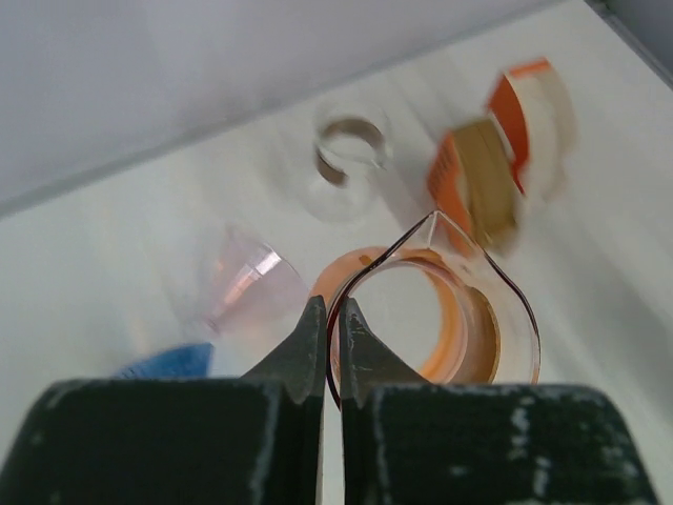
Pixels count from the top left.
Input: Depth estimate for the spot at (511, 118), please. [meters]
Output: 0.456 meters
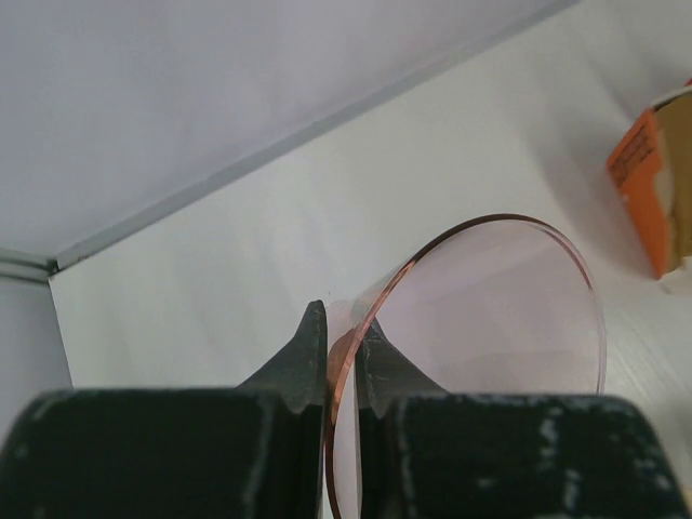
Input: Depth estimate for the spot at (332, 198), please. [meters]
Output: 0.493 meters
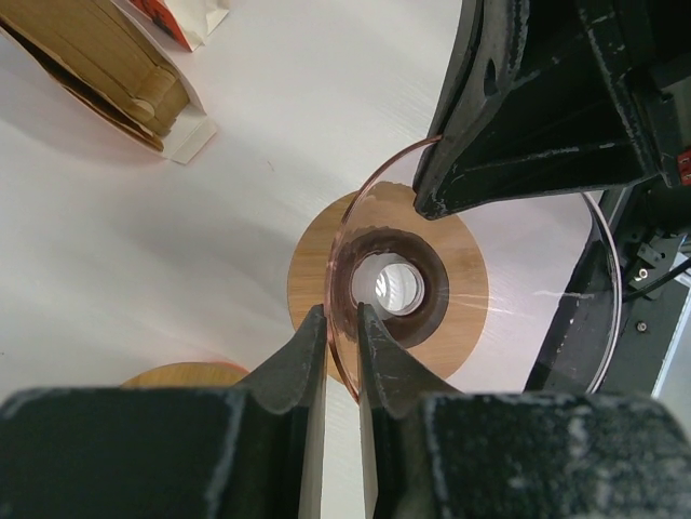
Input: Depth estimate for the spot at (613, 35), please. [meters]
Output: 0.085 meters
